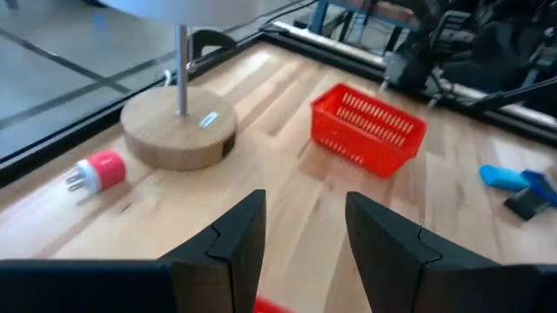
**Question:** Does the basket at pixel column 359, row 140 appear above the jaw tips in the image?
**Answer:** Yes.

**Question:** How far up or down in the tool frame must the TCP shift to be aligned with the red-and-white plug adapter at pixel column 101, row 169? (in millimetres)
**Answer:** Shift 48 millimetres down.

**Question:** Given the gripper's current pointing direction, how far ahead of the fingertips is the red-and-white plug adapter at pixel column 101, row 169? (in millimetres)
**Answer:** Looks like 158 millimetres.

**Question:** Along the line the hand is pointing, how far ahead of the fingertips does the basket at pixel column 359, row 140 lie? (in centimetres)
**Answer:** Roughly 26.6 centimetres.

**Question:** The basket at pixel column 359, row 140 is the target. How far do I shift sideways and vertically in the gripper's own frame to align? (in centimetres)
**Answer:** It's 9.3 centimetres right and 5.0 centimetres down in the gripper's frame.

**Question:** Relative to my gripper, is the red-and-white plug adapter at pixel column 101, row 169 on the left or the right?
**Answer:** Left, as far as I can tell.

